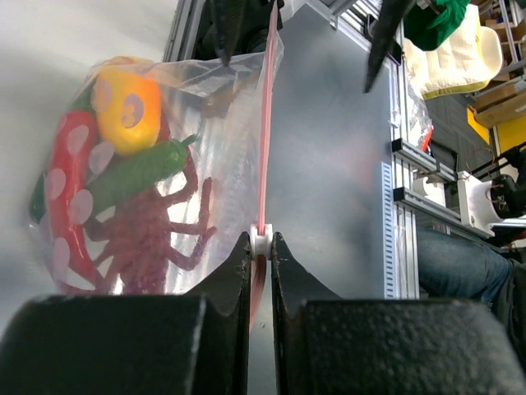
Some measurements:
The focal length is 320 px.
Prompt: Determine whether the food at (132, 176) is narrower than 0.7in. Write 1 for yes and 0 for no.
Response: 0

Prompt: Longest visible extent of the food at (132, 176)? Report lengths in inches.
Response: approx. 3.6in

